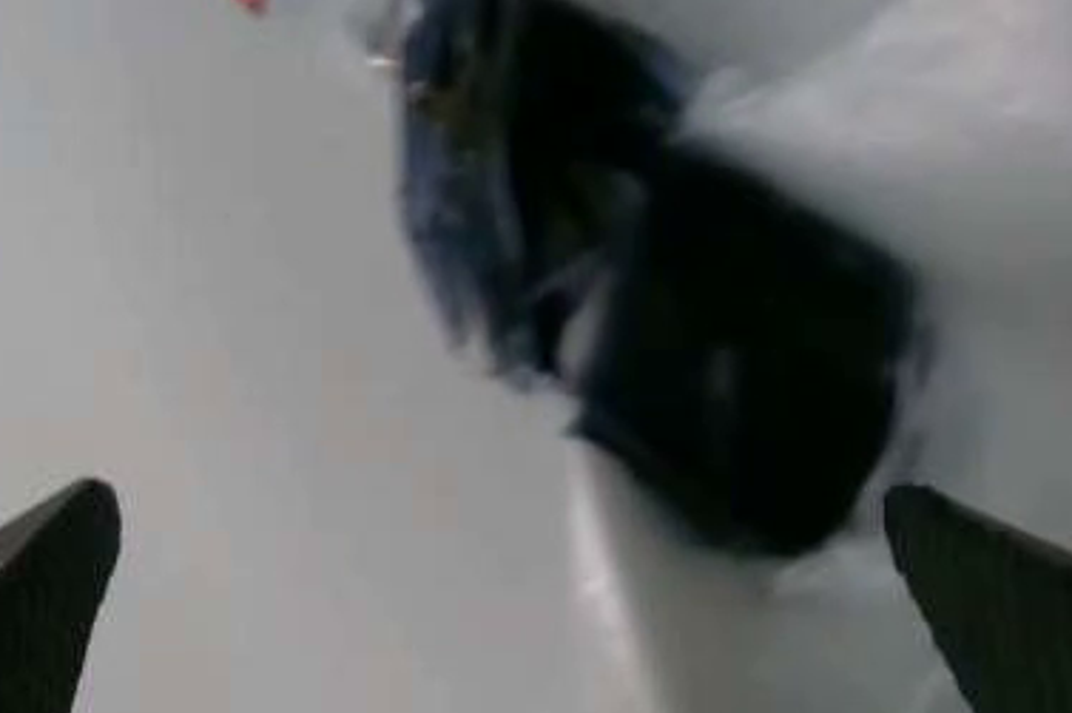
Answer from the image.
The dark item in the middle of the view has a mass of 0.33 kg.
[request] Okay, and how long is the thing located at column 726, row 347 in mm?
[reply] 117mm.
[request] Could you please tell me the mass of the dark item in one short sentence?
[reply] The dark item has a mass of 0.33 kg.
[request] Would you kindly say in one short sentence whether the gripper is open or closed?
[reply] The gripper is open.
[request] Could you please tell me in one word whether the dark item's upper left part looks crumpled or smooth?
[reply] Crumpled
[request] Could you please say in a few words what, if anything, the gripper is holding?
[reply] Nothing at all
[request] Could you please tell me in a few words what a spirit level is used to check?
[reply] Whether a surface is level
